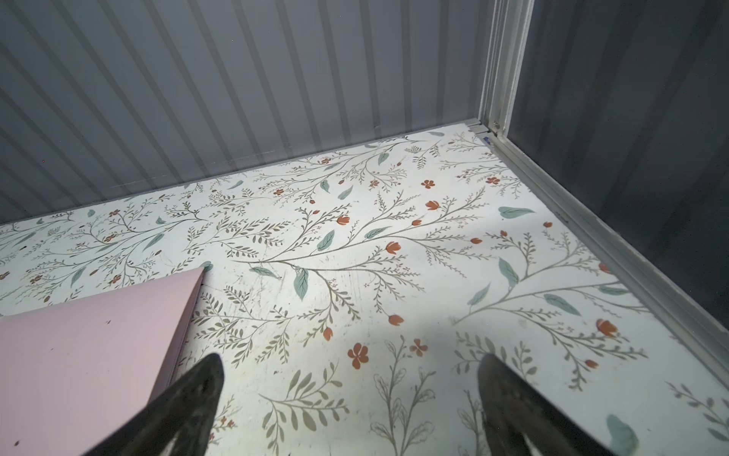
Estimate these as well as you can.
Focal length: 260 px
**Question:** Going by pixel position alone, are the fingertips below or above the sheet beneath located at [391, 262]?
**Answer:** below

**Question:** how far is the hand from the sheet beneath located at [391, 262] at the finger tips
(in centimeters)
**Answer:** 16.3

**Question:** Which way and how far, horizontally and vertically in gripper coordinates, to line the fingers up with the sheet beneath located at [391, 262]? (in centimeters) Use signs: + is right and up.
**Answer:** [4.1, -5.8]

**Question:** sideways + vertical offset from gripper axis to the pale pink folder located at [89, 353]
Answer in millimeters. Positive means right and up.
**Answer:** [-244, -124]

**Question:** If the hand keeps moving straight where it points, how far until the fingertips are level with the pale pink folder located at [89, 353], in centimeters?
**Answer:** 10.3

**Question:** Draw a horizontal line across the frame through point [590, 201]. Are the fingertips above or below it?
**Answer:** below

